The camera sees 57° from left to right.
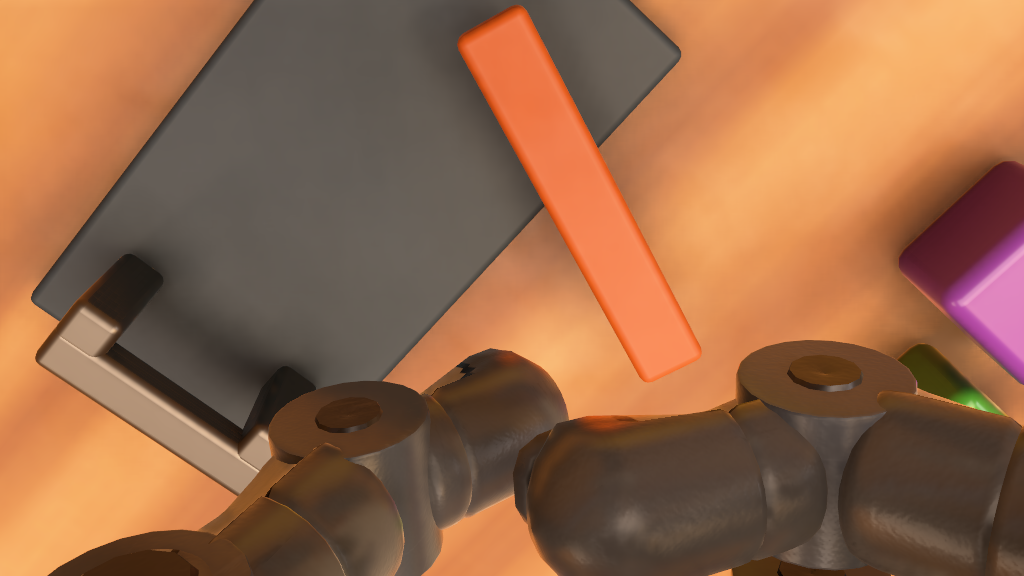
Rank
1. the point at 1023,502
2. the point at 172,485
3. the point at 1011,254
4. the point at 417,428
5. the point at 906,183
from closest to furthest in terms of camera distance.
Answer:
1. the point at 1023,502
2. the point at 417,428
3. the point at 1011,254
4. the point at 906,183
5. the point at 172,485

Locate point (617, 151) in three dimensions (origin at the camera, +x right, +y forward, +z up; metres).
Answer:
(0.022, 0.202, 0.029)

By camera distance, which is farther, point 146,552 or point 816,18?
point 816,18

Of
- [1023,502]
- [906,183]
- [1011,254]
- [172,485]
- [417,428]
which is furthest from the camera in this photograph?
[172,485]

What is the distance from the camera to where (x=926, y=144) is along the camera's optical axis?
204 millimetres

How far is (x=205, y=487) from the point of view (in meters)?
0.230

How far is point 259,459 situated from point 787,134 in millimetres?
128

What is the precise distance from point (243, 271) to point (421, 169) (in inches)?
1.74

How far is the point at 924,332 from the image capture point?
22.0 cm

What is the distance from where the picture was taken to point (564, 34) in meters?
0.185

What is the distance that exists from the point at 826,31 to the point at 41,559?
0.727 feet

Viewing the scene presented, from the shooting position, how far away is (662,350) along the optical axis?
0.193 meters

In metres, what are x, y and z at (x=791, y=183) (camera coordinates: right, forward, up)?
(0.061, 0.206, 0.023)

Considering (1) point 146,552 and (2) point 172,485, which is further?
(2) point 172,485

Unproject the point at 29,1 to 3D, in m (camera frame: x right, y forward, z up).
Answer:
(-0.095, 0.187, 0.056)

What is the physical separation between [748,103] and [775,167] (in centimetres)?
1.6

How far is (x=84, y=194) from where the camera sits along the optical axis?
20.2 cm

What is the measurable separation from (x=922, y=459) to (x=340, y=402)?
6.3 cm

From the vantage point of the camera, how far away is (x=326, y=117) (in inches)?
7.46

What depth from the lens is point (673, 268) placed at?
0.697 ft

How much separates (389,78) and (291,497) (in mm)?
112

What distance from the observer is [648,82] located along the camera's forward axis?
0.189 m
